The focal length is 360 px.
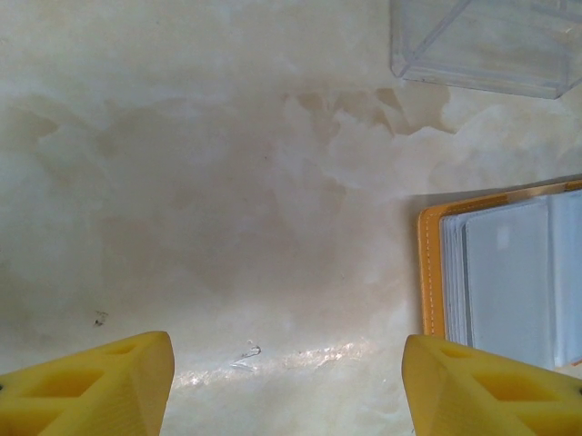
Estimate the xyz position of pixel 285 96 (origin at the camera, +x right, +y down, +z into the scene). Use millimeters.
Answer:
(0, -49, 140)

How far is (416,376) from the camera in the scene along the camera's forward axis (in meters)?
0.09

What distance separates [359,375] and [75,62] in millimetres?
163

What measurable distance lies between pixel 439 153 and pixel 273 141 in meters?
0.08

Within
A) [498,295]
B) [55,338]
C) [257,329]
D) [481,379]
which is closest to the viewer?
[481,379]

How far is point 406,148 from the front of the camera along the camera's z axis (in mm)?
160

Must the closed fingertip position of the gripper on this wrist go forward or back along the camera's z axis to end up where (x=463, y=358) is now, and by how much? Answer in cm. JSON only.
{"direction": "back", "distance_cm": 1.8}

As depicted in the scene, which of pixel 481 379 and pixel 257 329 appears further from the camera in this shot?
pixel 257 329

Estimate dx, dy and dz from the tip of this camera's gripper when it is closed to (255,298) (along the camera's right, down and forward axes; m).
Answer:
(-0.013, -0.004, 0.047)

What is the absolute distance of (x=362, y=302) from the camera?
157 millimetres

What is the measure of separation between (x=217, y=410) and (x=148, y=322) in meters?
0.04

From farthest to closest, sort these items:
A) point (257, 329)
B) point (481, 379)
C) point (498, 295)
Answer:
point (498, 295), point (257, 329), point (481, 379)

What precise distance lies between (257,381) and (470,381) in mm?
96

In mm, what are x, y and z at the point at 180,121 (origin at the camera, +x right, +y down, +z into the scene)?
(-37, -36, 127)

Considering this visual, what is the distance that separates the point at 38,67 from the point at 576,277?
261 mm

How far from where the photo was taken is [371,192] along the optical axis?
15.5 cm

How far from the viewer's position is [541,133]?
7.41 inches

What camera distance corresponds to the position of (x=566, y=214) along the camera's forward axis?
18.5 cm

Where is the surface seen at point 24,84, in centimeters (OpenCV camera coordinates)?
(-8.2, -4.3, 11.1)

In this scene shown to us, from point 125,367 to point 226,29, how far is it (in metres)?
0.12

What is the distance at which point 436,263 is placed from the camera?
159 millimetres

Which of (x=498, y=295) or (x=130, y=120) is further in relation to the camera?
(x=498, y=295)

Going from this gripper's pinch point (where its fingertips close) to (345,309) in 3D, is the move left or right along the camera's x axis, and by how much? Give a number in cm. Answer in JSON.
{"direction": "right", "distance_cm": 2.5}

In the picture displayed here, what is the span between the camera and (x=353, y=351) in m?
0.16

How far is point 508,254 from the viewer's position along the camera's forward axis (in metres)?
0.17

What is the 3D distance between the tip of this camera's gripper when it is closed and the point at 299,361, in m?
0.06
